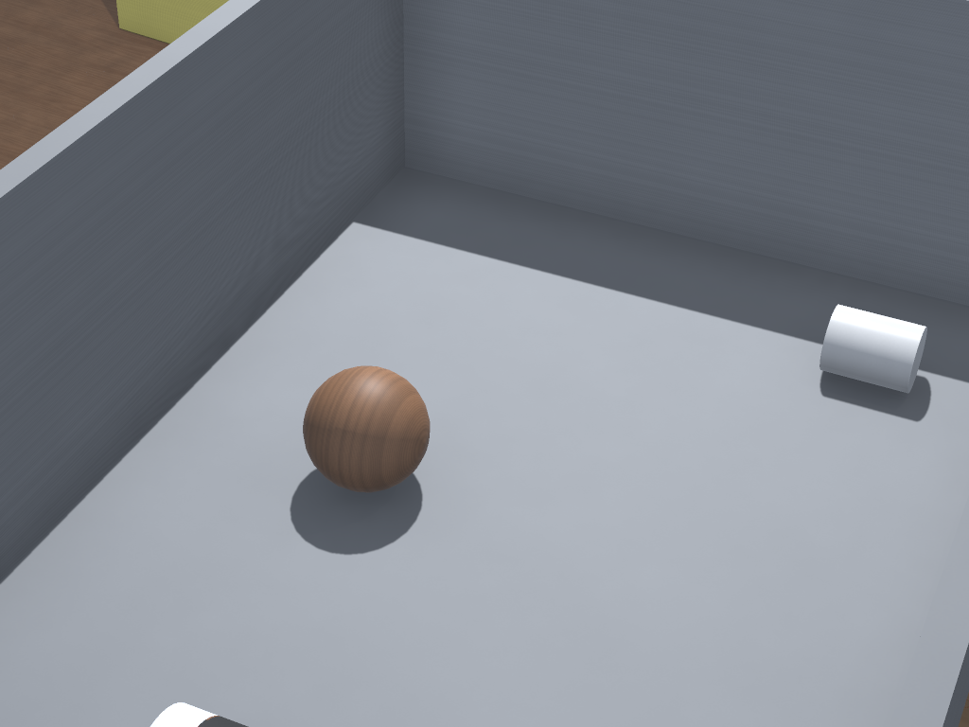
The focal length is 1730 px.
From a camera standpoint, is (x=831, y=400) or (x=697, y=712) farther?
(x=831, y=400)

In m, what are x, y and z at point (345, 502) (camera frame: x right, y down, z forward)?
(-0.062, 0.062, 0.778)

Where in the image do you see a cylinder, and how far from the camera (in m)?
(872, 348), 0.834 m

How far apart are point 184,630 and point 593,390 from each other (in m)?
0.243

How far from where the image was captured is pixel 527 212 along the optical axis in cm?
97.9

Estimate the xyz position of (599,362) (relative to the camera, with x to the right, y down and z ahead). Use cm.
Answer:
(5.8, -0.1, 86.6)

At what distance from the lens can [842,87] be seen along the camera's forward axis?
873 mm

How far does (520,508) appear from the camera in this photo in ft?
2.548

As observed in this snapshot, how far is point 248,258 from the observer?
0.866 meters

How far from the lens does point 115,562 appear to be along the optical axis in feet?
2.442

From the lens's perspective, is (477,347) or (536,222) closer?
(477,347)

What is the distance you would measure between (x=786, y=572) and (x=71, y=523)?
0.314 meters

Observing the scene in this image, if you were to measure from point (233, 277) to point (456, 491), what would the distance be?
0.166 metres

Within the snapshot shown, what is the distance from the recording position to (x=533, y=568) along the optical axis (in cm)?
74.6

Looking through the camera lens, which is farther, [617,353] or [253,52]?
[617,353]

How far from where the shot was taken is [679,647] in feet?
2.329

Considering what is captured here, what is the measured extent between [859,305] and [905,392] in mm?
81

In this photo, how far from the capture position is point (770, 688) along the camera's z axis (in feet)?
2.272
